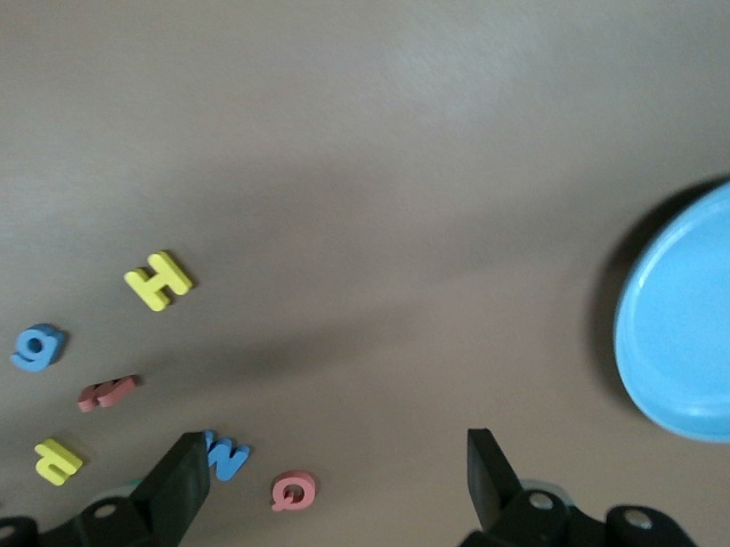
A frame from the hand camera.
Prompt: distance from camera to the spot at pixel (x=432, y=181)? Give it in inches. No need to be exact.
Response: roughly 11 inches

Prompt: In the actual world, the spot at pixel (x=265, y=154) is how far from the spot at pixel (x=507, y=116)? Give it in inches. No need to be exact.
Response: roughly 6 inches

Prompt: Order the spot at pixel (x=340, y=473) and the spot at pixel (x=40, y=231) by distance to the camera: which is closest?
Response: the spot at pixel (x=40, y=231)

Prompt: Looking at this photo, what's the depth of the spot at pixel (x=496, y=24)? Give it in inches. No need to be exact.
Response: roughly 10 inches

Prompt: How far away from the viewer does the spot at pixel (x=265, y=154) sit? Give it in inches. No need to be exact.
Response: roughly 11 inches

Prompt: How far does the spot at pixel (x=463, y=334) lie from the point of view of this shot? Give it in inches. No need to be exact.
Response: roughly 12 inches

Prompt: Estimate the distance from the camera to the spot at pixel (x=507, y=116). Give it in inches. No need to be exact.
Response: roughly 11 inches

